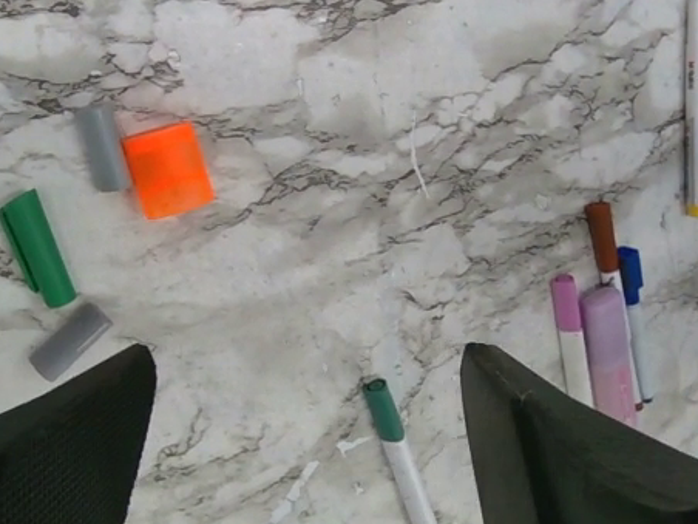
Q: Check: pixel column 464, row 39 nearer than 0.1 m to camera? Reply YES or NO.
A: NO
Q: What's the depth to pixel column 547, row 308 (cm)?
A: 37 cm
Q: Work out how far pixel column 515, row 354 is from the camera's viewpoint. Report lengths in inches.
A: 14 in
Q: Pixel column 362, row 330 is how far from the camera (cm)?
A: 31 cm
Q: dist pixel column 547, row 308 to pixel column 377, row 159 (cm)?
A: 14 cm
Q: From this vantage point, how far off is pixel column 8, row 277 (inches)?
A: 9 in
